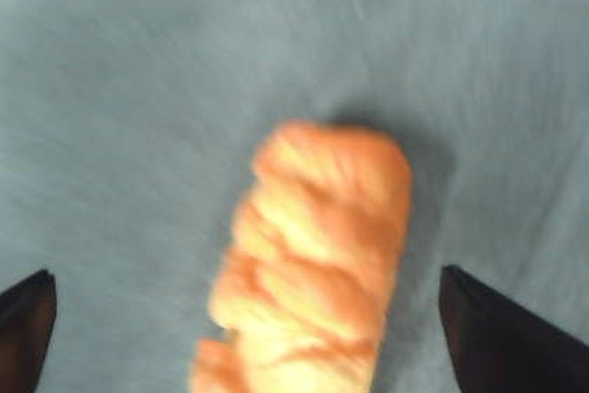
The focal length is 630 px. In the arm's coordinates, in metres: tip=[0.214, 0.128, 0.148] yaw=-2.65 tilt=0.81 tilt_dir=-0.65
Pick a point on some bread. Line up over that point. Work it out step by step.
Bread: at (310, 287)
Spot straight below the gripper: (352, 317)
Error right in the picture ≈ -0.012 m
Error up in the picture ≈ 0.010 m
Picture right, in the arm's axes = (cos(yaw), sin(yaw)) = (cos(-2.65), sin(-2.65)) = (-0.882, -0.472)
Picture up, in the arm's axes = (-sin(yaw), cos(yaw)) = (0.472, -0.882)
Move = error right · picture right + error up · picture up = -0.012 · (-0.882, -0.472) + 0.010 · (0.472, -0.882) = (0.015, -0.003) m
New position = tip + move = (0.214, 0.128) + (0.015, -0.003) = (0.229, 0.125) m
Distance to move = √(0.015² + (-0.003)²) = 0.015 m
Lined up to begin with (within 0.02 m)? 0.015 < 0.02, so yes
